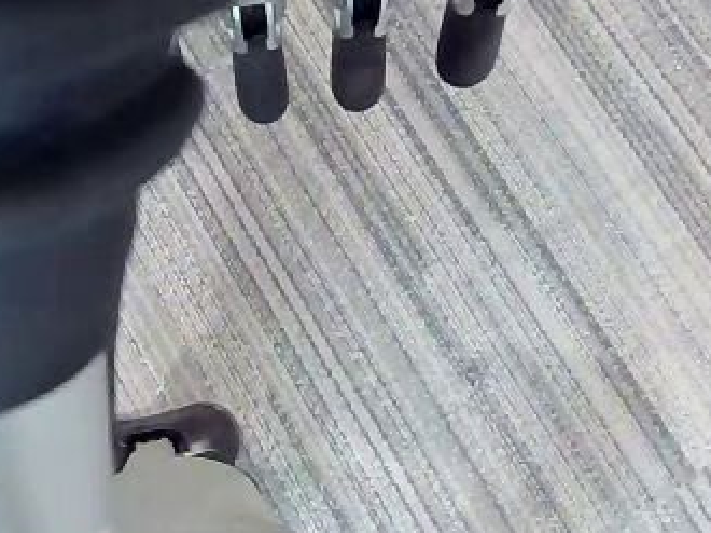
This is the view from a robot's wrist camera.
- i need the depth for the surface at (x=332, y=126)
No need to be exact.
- 0.53 meters.
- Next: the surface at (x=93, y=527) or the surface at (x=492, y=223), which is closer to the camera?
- The surface at (x=93, y=527).
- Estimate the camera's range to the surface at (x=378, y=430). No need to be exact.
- 0.53 meters.
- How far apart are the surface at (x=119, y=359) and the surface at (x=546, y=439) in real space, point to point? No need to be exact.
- 0.32 meters.
